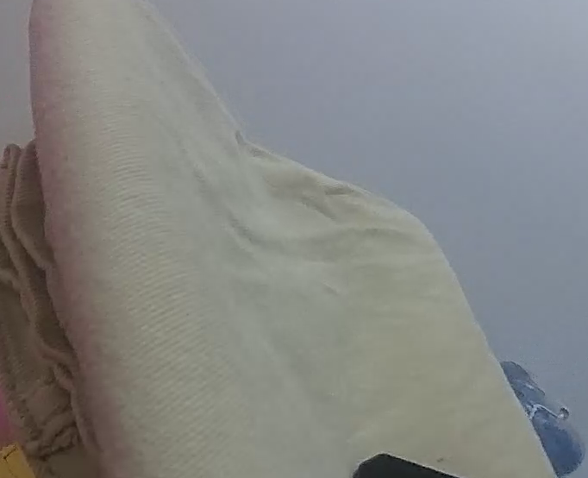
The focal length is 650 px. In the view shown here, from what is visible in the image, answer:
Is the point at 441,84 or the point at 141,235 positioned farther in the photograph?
the point at 441,84

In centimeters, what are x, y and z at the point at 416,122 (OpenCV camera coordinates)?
(23.3, -23.1, 121.9)

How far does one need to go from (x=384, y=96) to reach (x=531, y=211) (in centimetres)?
36.3

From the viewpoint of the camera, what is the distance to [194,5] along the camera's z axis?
1.240 meters

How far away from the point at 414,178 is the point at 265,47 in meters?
0.387

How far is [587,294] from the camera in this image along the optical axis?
3.963 feet

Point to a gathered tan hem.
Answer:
[0,274]

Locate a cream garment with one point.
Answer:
(224, 335)

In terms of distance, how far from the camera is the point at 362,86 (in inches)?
48.17

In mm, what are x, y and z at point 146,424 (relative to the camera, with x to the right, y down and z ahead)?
(-19, 23, 77)

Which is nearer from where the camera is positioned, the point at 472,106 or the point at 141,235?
the point at 141,235

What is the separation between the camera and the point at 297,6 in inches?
48.15

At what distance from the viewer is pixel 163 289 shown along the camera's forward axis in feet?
0.285

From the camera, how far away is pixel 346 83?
122.7 centimetres

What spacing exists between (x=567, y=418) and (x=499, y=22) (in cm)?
82.3

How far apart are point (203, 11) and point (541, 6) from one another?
67.0 cm

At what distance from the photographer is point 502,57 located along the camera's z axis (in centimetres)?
119.5

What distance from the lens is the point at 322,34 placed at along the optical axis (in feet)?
4.011

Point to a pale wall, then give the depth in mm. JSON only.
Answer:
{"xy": [484, 41], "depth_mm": 1196}
